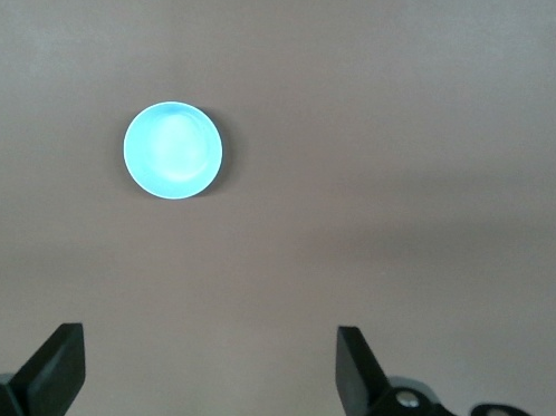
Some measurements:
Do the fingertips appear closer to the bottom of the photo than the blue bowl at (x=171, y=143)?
yes
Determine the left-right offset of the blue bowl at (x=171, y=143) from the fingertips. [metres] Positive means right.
-0.078
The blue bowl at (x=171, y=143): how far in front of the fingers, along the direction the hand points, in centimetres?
40.8
